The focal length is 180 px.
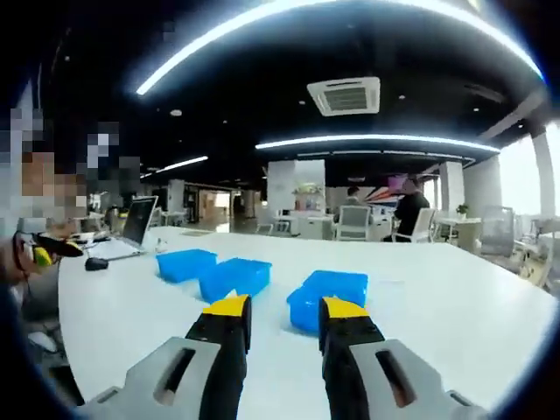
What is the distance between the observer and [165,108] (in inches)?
90.59

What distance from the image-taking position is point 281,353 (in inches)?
8.04

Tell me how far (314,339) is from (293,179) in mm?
4016

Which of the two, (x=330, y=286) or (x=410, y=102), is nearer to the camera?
(x=330, y=286)

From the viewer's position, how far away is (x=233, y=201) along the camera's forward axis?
4.09m

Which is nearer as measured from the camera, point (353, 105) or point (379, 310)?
point (379, 310)

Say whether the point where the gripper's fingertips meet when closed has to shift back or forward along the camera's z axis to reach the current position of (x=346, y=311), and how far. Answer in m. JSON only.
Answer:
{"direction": "back", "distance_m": 0.041}

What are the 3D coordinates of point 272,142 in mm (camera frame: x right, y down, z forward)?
(-221, -1467, 3678)

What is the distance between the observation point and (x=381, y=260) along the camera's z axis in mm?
618

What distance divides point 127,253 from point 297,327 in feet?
2.32

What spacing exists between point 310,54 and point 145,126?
328.0cm

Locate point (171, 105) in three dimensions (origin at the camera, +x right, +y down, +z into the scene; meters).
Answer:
(-1.834, -1.752, 2.251)

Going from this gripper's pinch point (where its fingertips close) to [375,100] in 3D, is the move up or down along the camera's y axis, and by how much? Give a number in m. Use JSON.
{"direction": "up", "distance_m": 1.544}

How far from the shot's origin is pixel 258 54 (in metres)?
1.47

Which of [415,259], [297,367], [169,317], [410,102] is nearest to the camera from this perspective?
[297,367]

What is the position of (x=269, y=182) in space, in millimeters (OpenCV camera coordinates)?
(-301, -683, 4184)

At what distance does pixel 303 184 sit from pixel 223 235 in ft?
10.24

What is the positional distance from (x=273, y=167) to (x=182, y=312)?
410.8cm

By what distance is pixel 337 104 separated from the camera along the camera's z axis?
2.18 metres

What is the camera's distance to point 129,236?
2.169 feet

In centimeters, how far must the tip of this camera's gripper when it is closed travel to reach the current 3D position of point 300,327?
18.9

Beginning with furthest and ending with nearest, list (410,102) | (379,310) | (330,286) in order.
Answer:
(410,102) > (330,286) > (379,310)

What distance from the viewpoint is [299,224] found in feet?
11.22

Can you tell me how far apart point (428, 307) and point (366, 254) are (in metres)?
0.47

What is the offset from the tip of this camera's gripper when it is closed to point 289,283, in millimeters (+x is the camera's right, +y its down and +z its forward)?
(4, 130, 329)

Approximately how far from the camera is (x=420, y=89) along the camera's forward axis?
4.806 ft

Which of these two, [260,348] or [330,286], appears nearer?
[260,348]
